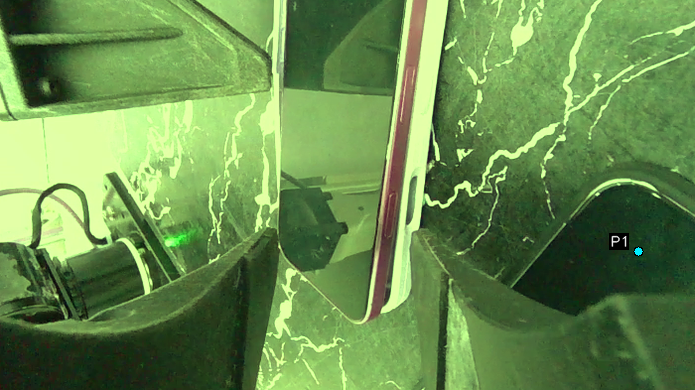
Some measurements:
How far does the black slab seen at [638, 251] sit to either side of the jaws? 7.6cm right
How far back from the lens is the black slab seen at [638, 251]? 10.6cm
